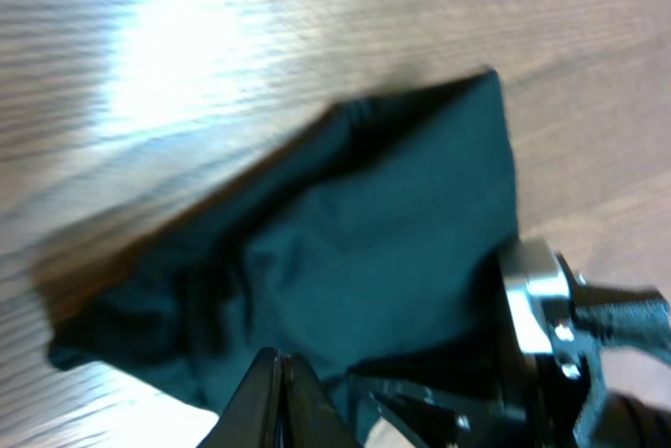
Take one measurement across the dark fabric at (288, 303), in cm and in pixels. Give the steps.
Actual span ~ 22.7 cm
Edge pixels: (167, 392), (508, 142)
Span in the image = sqrt((508 - 167)**2 + (392 - 142)**2) = 423 px
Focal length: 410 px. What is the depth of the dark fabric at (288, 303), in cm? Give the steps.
Depth = focal length * actual span / span in the image = 410 * 22.7 / 423 = 22.0 cm
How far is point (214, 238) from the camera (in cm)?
19.7
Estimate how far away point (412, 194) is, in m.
0.216
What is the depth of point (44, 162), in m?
0.159
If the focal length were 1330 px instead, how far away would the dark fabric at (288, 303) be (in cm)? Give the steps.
Depth = focal length * actual span / span in the image = 1330 * 22.7 / 423 = 71.4 cm
